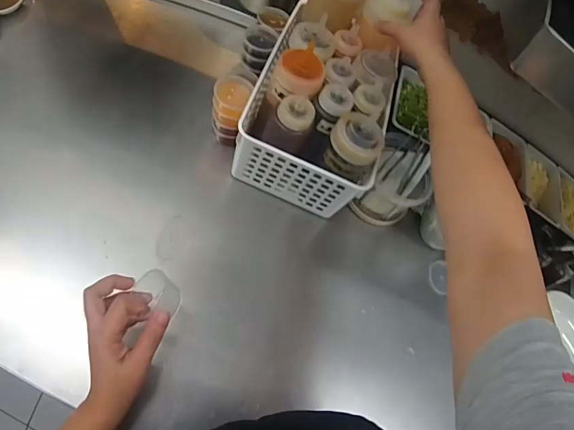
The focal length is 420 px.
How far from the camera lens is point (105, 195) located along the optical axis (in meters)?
0.492

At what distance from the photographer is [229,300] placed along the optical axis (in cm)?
49.5

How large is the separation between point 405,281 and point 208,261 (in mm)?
288

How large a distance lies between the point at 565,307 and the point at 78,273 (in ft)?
2.425

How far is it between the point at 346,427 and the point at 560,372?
146mm

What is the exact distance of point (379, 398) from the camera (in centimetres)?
50.1

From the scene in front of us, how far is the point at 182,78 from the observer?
61.1 cm

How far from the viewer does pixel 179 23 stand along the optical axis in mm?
665

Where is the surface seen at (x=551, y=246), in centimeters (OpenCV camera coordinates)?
(46.2, 4.6, 62.4)

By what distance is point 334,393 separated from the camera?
1.609 ft

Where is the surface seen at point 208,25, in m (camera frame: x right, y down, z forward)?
(-0.131, -0.347, 0.702)

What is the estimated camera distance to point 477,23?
0.519 m

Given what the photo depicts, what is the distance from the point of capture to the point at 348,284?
1.861 ft

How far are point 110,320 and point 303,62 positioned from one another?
0.344 m

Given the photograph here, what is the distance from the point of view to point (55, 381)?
0.383 metres

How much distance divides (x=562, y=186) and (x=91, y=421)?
0.801 m

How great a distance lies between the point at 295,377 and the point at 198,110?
39.1cm

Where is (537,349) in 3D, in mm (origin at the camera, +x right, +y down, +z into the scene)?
(157, 78, 215)
